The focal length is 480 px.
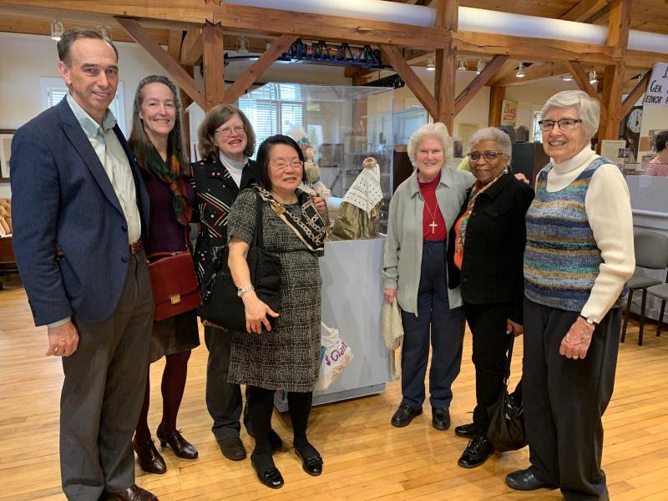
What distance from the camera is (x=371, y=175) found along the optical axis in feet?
8.61

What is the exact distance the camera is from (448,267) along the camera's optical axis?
2.23 m

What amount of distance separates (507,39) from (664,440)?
4.06 metres

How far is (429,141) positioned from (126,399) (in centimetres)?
163

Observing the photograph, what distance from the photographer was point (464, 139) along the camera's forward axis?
9297 mm

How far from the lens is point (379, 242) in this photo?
2553 mm

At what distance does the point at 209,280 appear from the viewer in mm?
1867

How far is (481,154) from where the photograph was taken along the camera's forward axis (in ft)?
6.57

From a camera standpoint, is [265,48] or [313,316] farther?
[265,48]

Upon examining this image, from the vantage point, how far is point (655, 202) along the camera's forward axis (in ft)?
14.5

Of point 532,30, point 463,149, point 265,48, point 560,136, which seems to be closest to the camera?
point 560,136

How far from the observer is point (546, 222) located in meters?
1.67

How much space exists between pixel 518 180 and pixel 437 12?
3388 millimetres

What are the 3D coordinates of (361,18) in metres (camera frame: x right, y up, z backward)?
(0.25, 2.08, -4.34)

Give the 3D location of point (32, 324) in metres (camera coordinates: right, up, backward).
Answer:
(-2.57, -0.63, -4.11)

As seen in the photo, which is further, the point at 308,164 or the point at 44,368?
the point at 44,368

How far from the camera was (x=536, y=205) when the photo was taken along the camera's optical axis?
5.67 ft

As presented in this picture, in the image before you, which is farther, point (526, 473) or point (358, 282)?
point (358, 282)

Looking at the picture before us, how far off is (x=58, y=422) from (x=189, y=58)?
5.17 m

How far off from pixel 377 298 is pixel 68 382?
1.53 metres

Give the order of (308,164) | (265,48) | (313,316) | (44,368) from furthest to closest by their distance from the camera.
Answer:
(265,48)
(44,368)
(308,164)
(313,316)

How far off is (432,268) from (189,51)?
5.25m

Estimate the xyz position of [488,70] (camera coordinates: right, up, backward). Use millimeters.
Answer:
(1619, 1891, -5066)
